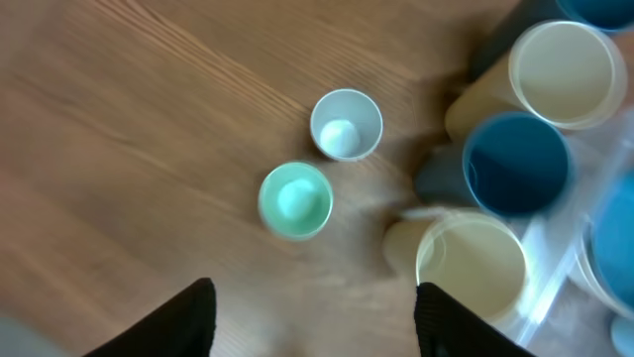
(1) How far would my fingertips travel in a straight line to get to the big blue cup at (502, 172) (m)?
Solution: 0.324 m.
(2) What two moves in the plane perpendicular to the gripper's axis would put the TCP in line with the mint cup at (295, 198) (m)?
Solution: Left: 0.029 m, down: 0.135 m.
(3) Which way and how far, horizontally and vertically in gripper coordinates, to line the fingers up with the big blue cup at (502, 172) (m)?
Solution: Right: 0.200 m, down: 0.073 m.
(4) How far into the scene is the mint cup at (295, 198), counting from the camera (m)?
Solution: 0.419 m.
